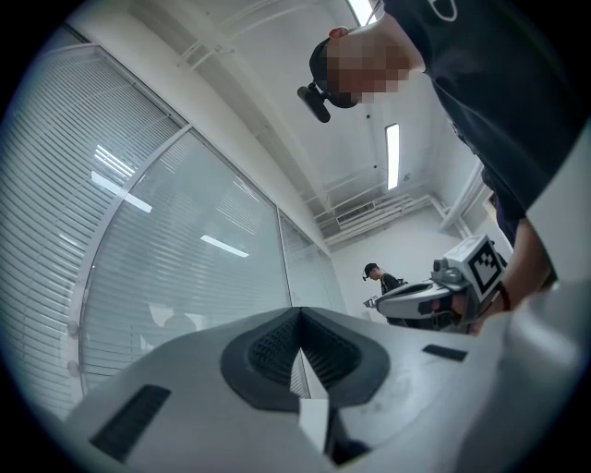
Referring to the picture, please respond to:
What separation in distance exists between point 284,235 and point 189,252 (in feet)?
3.367

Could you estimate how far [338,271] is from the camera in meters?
3.237

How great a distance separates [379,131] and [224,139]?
266.6 cm

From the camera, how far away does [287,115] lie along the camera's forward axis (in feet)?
5.604

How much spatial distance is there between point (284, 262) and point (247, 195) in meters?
0.663

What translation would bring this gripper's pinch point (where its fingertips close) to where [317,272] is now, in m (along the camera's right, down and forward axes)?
(0.296, 0.478, 1.870)

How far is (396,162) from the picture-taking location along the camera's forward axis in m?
1.926

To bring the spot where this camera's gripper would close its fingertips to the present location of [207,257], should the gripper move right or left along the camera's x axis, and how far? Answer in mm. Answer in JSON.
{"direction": "left", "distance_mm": 419}

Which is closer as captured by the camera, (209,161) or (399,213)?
(209,161)

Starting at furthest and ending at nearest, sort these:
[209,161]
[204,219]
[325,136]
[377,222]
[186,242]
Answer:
[377,222] → [325,136] → [209,161] → [204,219] → [186,242]

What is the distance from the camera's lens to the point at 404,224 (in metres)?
3.007

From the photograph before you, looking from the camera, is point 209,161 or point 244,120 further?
point 244,120

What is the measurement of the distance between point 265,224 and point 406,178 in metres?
3.941

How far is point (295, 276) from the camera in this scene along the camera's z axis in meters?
1.274

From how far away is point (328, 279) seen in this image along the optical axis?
2397 millimetres

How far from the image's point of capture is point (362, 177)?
3033mm

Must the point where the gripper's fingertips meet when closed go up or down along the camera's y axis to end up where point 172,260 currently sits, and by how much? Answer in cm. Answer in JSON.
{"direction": "down", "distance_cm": 3.9}

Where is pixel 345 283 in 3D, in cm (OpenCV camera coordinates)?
(115.6, 111.2, 306.1)

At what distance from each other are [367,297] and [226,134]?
146.01 inches

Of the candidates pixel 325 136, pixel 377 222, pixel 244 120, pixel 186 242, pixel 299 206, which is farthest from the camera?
pixel 377 222

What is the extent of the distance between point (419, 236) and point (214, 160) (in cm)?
413.2

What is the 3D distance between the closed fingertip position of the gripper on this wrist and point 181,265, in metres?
0.570

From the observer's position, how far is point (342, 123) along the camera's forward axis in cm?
190.6

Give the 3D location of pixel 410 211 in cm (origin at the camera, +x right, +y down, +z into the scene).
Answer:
(287.9, -62.2, 291.7)

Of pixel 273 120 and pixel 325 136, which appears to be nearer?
pixel 273 120

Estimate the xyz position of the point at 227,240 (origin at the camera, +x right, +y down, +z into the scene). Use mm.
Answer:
(-386, 28, 736)

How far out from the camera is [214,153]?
34.55 inches
